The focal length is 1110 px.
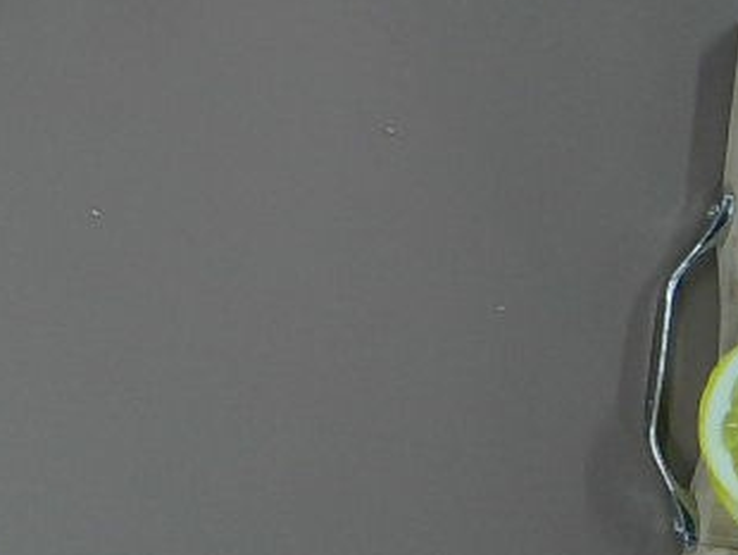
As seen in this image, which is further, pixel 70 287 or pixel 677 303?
pixel 677 303

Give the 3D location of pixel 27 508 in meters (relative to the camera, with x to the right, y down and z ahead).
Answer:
(-0.110, 0.075, 0.358)

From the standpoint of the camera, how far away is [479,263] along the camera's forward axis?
0.373 meters

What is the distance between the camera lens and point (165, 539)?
36.4cm

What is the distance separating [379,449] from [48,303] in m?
0.118

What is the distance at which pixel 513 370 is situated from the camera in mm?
376

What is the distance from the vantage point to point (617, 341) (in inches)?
14.93

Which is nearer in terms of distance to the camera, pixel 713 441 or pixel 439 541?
pixel 713 441

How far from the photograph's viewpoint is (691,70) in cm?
38.0

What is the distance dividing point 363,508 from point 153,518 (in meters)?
0.068

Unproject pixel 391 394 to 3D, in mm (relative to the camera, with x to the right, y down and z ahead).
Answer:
(7, 38, 371)

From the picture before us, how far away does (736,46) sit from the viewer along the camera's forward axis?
38.1cm

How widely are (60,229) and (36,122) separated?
0.119ft

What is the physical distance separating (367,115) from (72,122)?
0.321ft

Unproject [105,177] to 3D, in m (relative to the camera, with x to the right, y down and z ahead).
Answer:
(-0.087, -0.033, 0.358)

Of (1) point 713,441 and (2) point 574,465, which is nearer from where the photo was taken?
(1) point 713,441

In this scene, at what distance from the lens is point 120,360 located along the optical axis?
1.182ft

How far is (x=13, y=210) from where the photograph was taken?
355 mm

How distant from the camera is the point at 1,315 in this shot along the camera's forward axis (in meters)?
0.355

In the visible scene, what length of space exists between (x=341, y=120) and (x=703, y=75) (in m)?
0.124

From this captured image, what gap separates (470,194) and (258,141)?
0.073 metres
